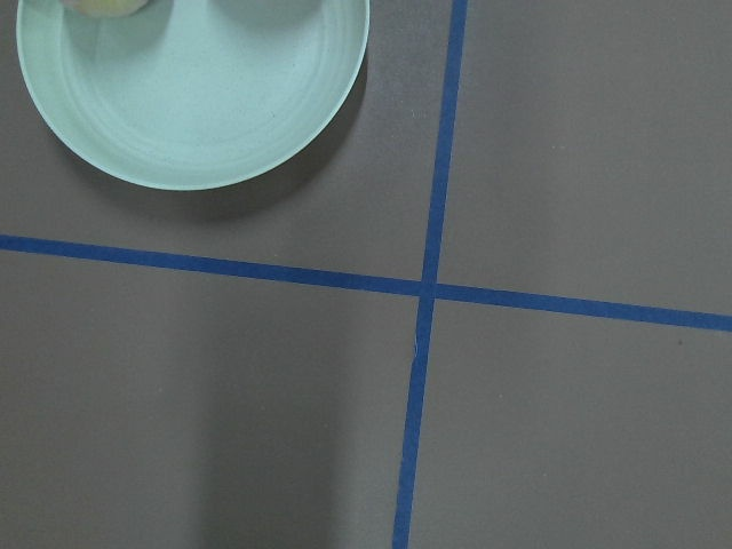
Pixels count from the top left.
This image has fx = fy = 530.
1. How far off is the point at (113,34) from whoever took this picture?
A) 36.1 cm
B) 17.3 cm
A) 36.1 cm
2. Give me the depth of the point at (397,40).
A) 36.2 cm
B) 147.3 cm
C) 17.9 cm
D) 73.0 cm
A) 36.2 cm
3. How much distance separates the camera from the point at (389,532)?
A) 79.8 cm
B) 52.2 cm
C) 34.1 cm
C) 34.1 cm
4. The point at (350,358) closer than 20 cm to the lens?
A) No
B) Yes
A) No
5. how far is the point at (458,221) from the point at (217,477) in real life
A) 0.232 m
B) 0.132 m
A) 0.232 m
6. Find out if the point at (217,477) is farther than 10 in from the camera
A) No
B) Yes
B) Yes
